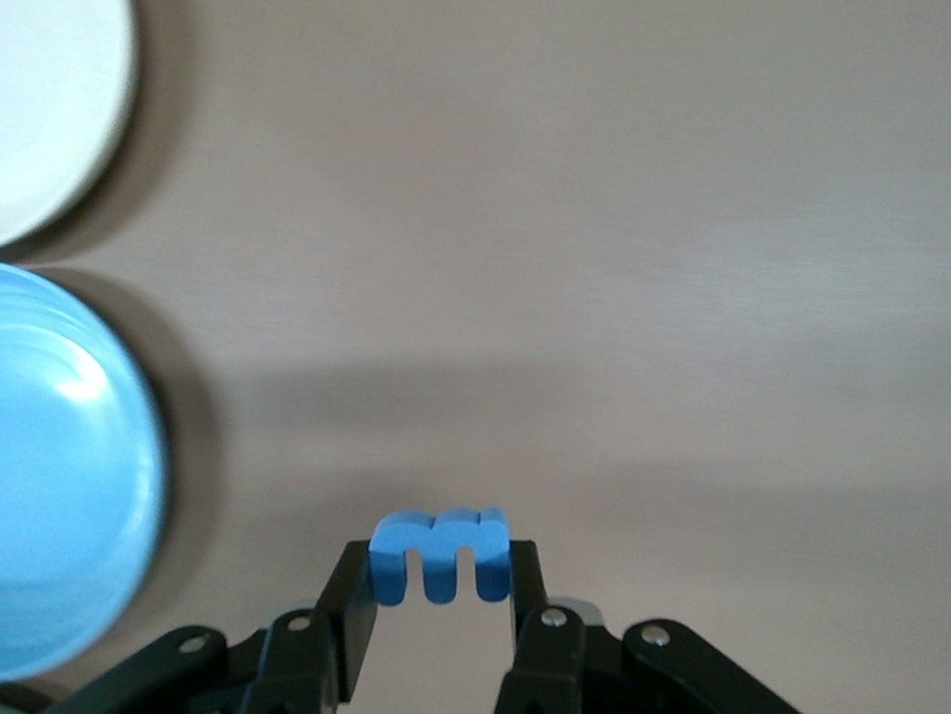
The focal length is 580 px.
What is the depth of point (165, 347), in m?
0.283
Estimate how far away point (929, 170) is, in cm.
23.6
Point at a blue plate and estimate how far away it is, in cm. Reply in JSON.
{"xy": [80, 424], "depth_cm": 28.7}
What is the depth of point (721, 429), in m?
0.250
